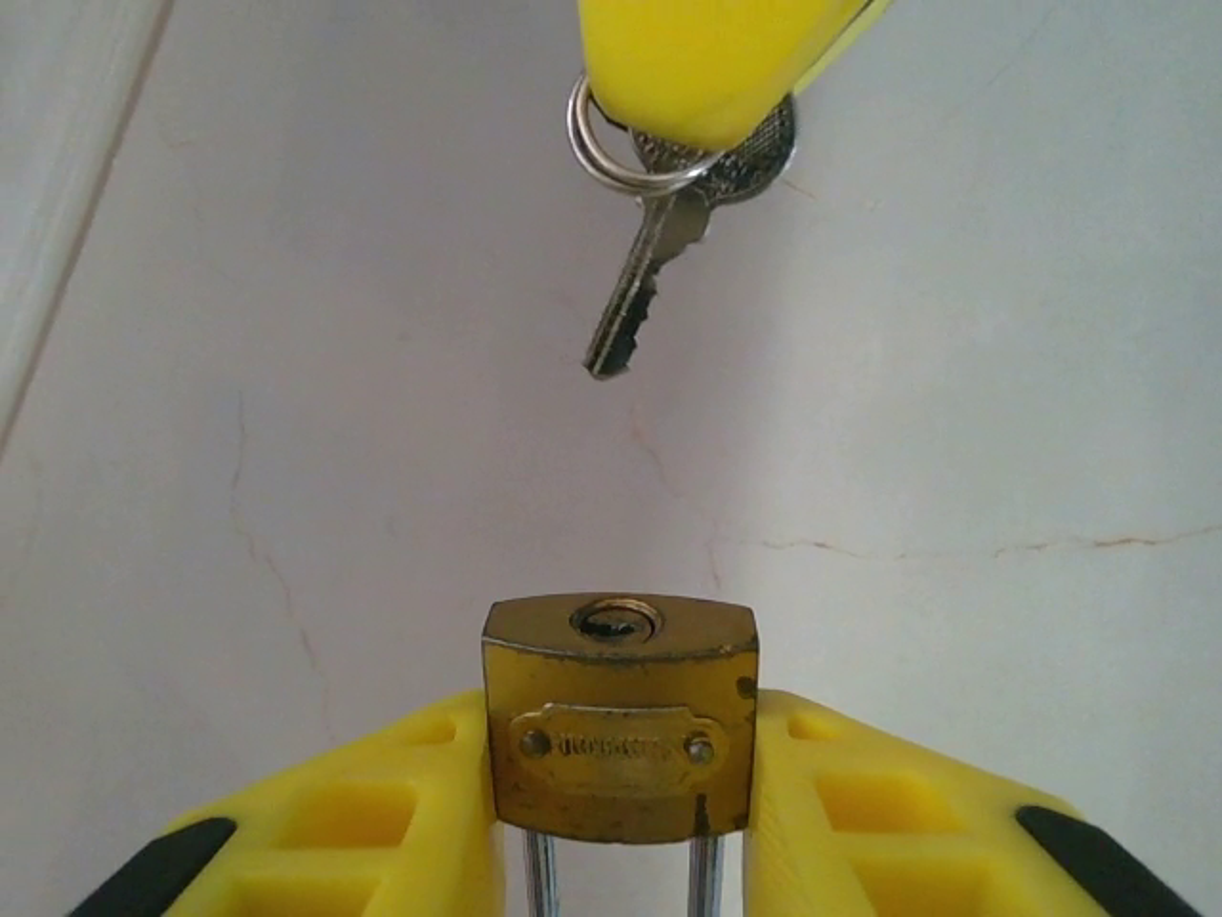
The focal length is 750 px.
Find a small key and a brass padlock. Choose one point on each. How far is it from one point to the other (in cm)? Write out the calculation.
Small key: pixel (676, 218), depth ≈ 7.3 cm
Brass padlock: pixel (621, 696), depth ≈ 7.8 cm
Gap across the image ≈ 4.8 cm
Depth gap = 7.8 − 7.3 = 0.5 cm
Distance = √(gap across the image² + depth gap²) = √(4.8² + 0.5²) = 4.8 cm
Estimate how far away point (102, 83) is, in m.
0.514
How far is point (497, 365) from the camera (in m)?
0.303
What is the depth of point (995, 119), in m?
0.238
